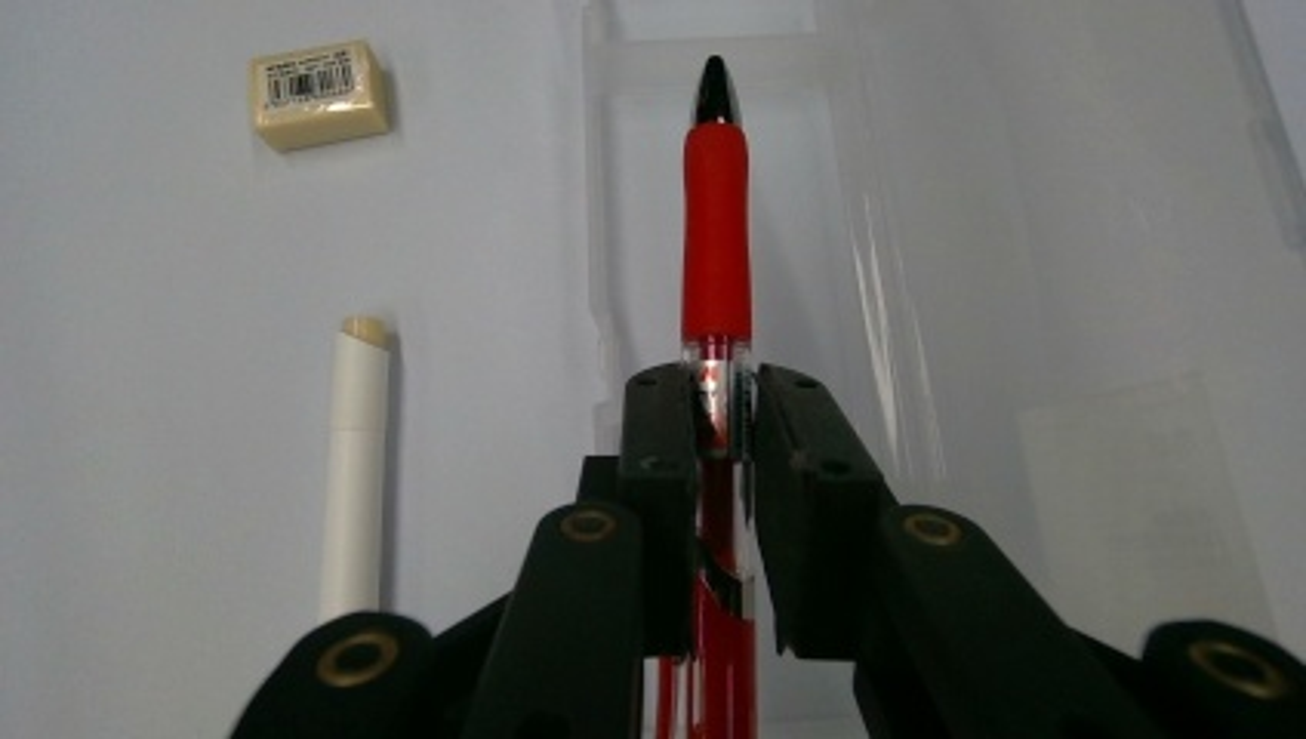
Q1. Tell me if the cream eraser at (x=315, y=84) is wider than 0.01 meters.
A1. yes

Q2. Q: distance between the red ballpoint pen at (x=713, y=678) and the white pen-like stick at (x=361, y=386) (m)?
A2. 0.112

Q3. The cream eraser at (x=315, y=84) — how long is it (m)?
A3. 0.035

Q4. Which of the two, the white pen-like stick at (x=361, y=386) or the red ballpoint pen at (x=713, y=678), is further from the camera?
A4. white pen-like stick

